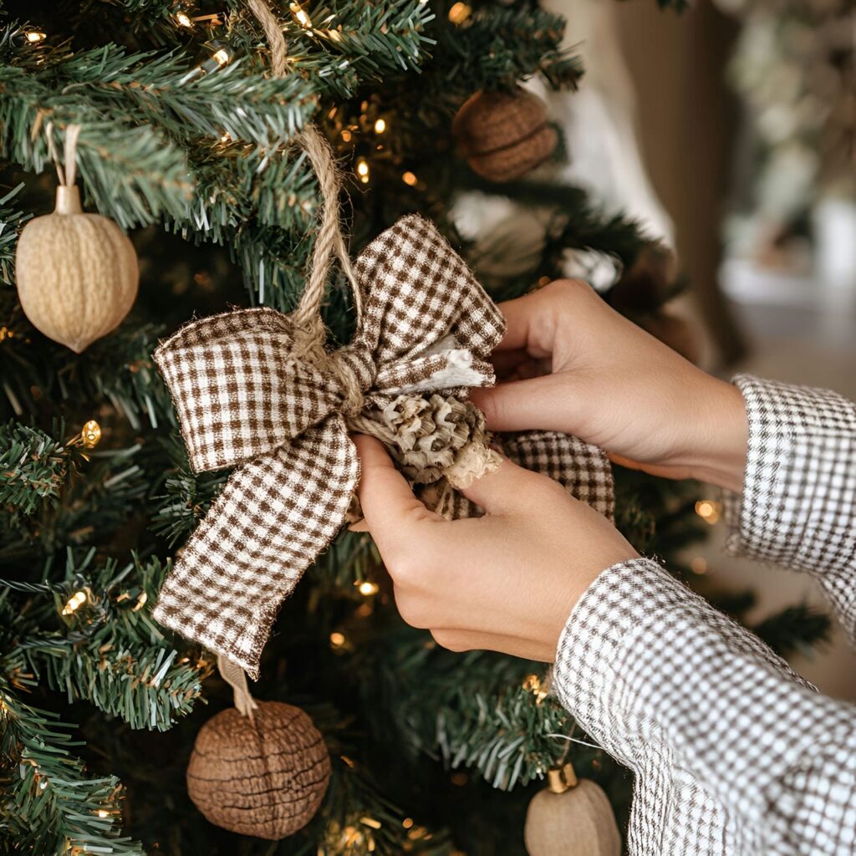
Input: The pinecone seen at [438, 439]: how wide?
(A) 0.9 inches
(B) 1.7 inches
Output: (B) 1.7 inches
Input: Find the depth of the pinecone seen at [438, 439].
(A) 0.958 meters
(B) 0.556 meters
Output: (B) 0.556 meters
